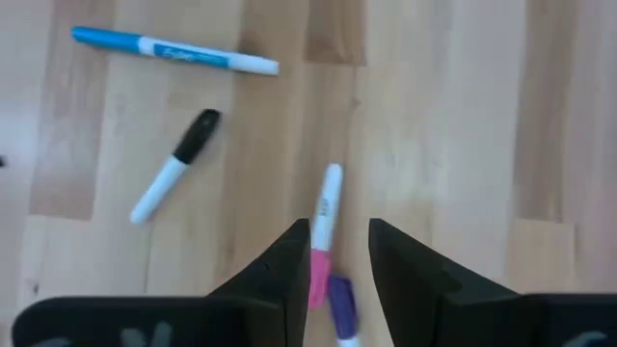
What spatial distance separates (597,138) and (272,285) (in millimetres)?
217

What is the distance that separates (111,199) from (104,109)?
0.060 metres

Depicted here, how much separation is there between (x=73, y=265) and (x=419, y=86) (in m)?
0.252

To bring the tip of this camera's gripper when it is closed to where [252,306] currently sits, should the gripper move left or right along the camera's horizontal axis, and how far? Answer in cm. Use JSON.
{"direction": "left", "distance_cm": 1.7}

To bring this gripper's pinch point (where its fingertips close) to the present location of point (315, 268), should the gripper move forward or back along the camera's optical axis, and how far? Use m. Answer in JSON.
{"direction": "forward", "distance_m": 0.072}

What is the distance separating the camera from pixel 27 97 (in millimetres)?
212

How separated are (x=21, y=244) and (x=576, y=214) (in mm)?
352

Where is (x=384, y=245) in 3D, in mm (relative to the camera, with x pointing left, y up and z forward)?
(-20, -19, 86)

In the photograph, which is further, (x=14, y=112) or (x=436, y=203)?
(x=14, y=112)

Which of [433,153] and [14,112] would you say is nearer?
[433,153]

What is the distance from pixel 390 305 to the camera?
84 mm

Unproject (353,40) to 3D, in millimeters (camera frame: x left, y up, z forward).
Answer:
(-27, 84, 195)

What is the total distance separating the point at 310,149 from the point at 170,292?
0.129m

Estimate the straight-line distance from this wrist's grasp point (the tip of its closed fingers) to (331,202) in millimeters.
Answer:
74

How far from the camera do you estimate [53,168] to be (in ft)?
0.686

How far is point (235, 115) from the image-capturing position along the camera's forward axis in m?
0.200

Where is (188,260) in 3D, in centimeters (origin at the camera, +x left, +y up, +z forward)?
(7.7, -5.5, 19.9)

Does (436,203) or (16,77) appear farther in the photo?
(16,77)

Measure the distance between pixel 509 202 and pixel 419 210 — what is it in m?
0.053

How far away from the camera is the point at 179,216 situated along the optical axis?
0.201m

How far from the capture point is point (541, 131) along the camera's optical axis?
0.184 metres

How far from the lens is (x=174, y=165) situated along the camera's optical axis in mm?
191

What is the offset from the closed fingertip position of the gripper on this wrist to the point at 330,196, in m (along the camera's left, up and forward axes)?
(-0.002, 0.006, 0.075)

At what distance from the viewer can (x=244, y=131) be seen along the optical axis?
0.199m

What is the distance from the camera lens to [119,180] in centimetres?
20.5
